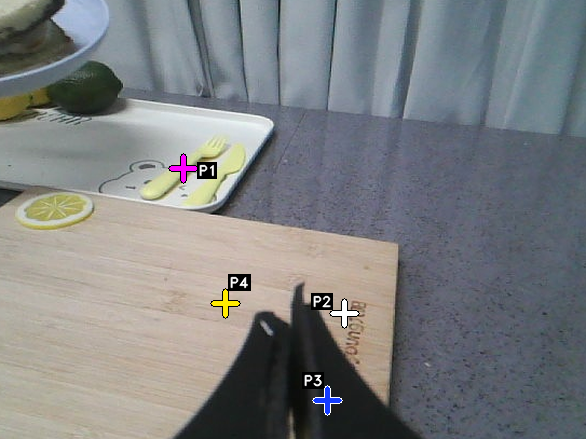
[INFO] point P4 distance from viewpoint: 14.0 inches
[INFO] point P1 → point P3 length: 19.2 inches
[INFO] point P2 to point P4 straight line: 3.1 inches
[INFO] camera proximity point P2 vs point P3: Point P3
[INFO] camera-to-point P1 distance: 21.4 inches
